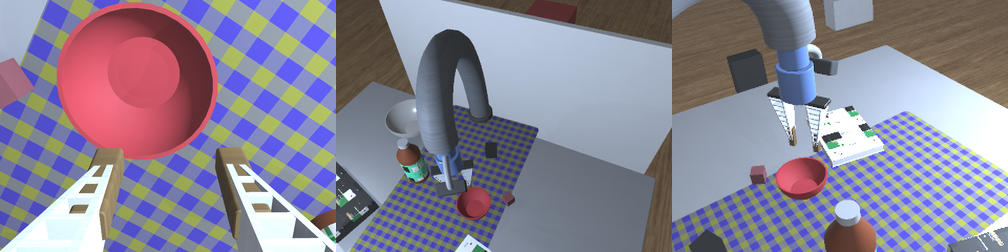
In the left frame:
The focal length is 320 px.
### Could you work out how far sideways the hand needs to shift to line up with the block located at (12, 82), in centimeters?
From here, 10.6 cm to the left.

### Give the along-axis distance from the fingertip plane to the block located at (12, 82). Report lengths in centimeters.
10.2 cm more.

